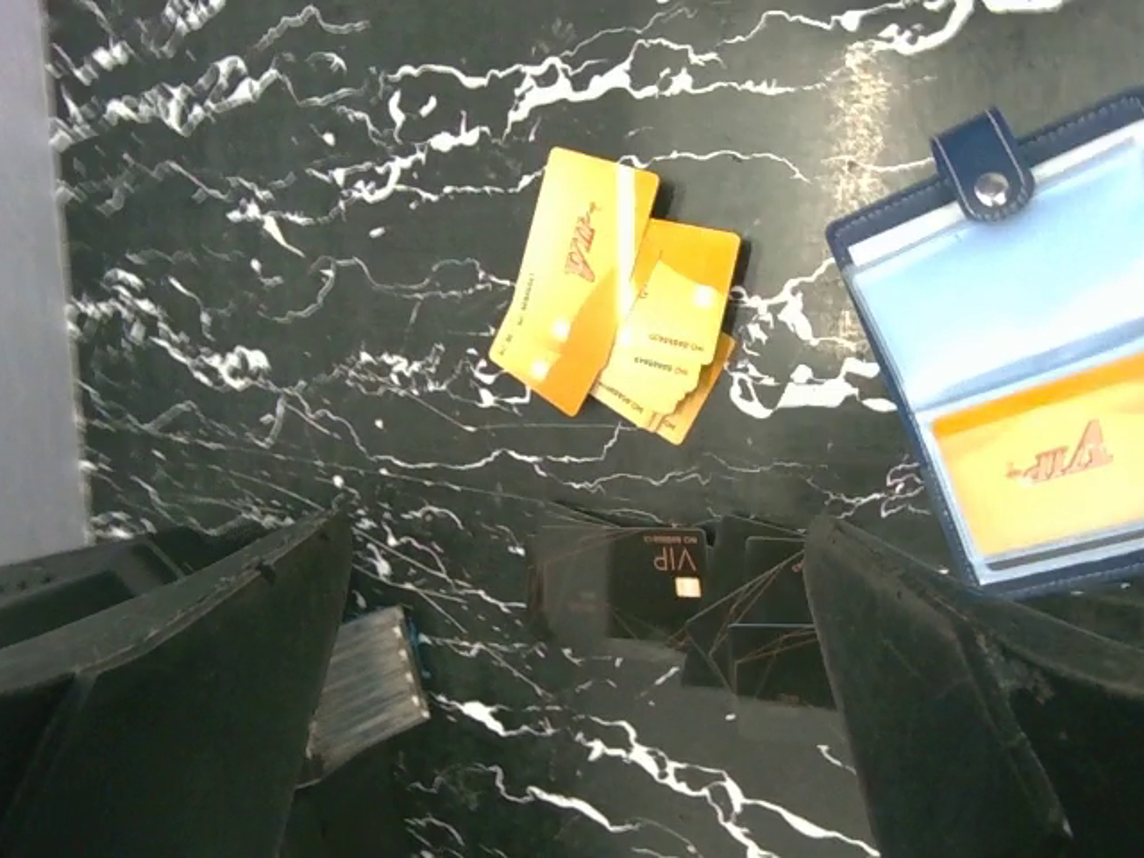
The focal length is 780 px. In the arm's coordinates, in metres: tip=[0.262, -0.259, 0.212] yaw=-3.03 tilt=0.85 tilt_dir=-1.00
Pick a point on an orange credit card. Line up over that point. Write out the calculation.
Orange credit card: at (1101, 451)
Going straight down, the gripper lands at: (787, 421)
Gap right in the image ≈ 0.110 m
Gap up in the image ≈ -0.002 m
Image right, in the arm's axes = (cos(yaw), sin(yaw)) = (cos(-3.03), sin(-3.03)) = (-0.994, -0.111)
Image up, in the arm's axes = (-sin(yaw), cos(yaw)) = (0.111, -0.994)
Move = gap right × image right + gap up × image up = 0.110 × (-0.994, -0.111) + (-0.002) × (0.111, -0.994) = (-0.110, -0.010) m
Goal = tip + move = (0.262, -0.259) + (-0.110, -0.010) = (0.152, -0.269) m
Distance to move = √((-0.110)² + (-0.010)²) = 0.110 m
Lined up to begin with (within 0.02 m)? 0.110 ≥ 0.02, so no
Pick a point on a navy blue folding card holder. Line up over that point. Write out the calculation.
Navy blue folding card holder: at (1023, 267)
Going straight down, the gripper lands at: (787, 421)
Gap right in the image ≈ 0.082 m
Gap up in the image ≈ 0.059 m
Image right, in the arm's axes = (cos(yaw), sin(yaw)) = (cos(-3.03), sin(-3.03)) = (-0.994, -0.111)
Image up, in the arm's axes = (-sin(yaw), cos(yaw)) = (0.111, -0.994)
Move = gap right × image right + gap up × image up = 0.082 × (-0.994, -0.111) + 0.059 × (0.111, -0.994) = (-0.075, -0.068) m
Goal = tip + move = (0.262, -0.259) + (-0.075, -0.068) = (0.187, -0.327) m
Distance to move = √((-0.075)² + (-0.068)²) = 0.101 m
Lined up to begin with (within 0.02 m)? 0.101 ≥ 0.02, so no
